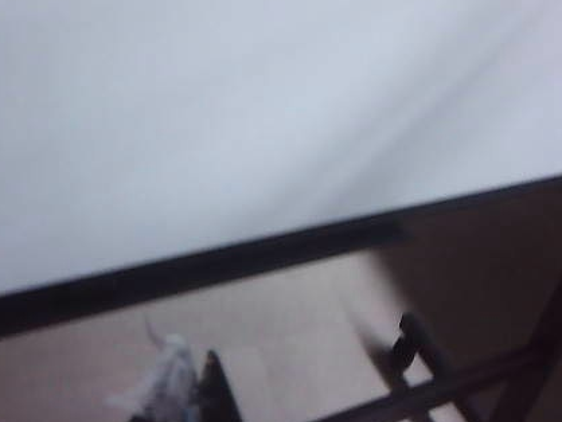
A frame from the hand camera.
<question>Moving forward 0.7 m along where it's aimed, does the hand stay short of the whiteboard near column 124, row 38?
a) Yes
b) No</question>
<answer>b) No</answer>
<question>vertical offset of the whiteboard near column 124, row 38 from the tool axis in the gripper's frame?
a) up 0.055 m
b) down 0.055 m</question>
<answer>b) down 0.055 m</answer>
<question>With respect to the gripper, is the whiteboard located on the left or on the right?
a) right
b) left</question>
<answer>b) left</answer>
